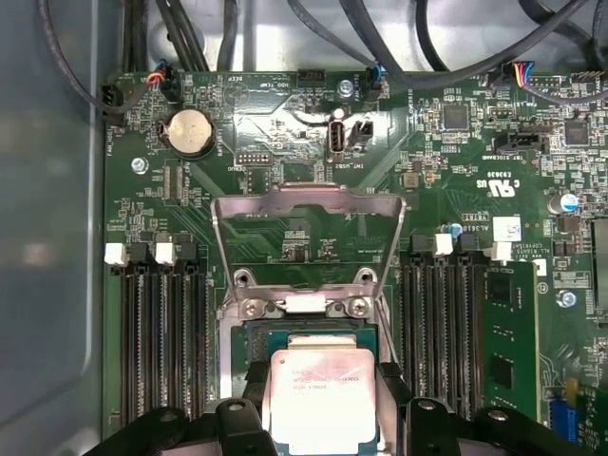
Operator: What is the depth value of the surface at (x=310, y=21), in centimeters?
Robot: Approximately 19.0 centimeters.
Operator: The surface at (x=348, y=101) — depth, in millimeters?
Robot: Approximately 175 millimeters.
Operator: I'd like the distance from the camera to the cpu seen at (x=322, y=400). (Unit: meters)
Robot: Approximately 0.153 meters.
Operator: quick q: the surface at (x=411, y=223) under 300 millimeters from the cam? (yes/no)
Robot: Yes.
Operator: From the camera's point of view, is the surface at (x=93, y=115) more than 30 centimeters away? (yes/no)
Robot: No.
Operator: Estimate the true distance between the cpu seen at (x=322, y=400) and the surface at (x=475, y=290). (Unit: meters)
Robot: Approximately 0.082 meters.
